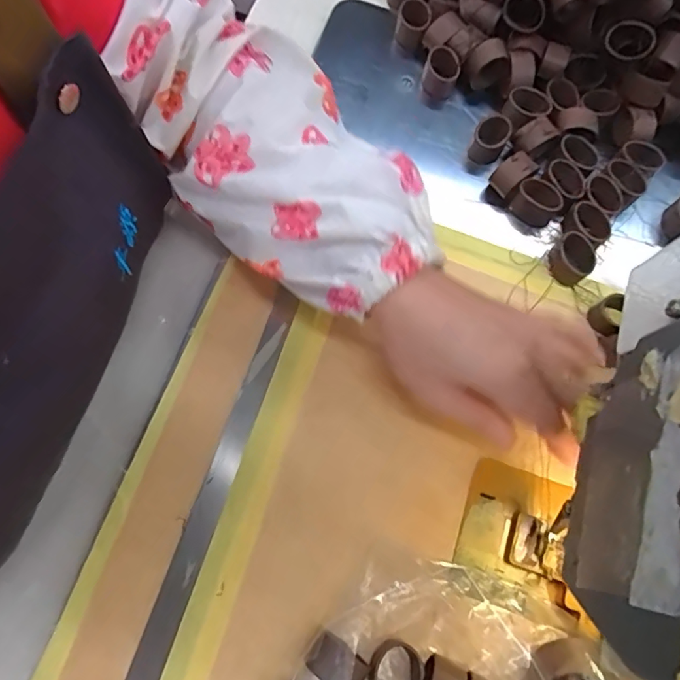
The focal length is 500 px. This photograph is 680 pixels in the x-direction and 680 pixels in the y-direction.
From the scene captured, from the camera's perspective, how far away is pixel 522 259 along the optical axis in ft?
1.149

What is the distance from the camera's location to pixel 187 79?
10.32 inches

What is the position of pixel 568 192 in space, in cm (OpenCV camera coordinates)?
(16.0, -10.3, 35.4)

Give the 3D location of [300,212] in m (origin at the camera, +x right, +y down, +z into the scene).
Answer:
(-0.020, -0.063, 0.251)

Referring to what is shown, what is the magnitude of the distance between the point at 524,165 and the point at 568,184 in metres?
0.035

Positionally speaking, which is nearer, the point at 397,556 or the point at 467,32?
the point at 397,556

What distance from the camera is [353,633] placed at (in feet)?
0.893

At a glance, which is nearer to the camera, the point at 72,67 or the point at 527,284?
the point at 72,67

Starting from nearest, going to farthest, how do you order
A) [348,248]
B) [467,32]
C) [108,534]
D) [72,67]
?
1. [72,67]
2. [348,248]
3. [108,534]
4. [467,32]

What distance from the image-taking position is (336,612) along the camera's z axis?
276mm

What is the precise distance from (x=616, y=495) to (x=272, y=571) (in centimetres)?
19.2

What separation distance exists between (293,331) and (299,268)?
0.064 metres

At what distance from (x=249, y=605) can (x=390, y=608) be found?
78 millimetres

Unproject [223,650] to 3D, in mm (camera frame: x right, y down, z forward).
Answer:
(-63, 168, 270)

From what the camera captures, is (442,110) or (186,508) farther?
(442,110)

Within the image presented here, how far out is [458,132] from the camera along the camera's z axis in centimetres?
38.6

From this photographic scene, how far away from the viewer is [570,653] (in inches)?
10.17

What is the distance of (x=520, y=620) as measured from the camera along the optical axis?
283 mm

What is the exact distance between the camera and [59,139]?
0.204 metres

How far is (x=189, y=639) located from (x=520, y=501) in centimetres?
20.4

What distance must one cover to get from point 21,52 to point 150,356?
0.572 ft

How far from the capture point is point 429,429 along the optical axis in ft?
1.027

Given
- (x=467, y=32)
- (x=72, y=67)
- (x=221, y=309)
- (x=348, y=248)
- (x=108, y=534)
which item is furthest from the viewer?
(x=467, y=32)
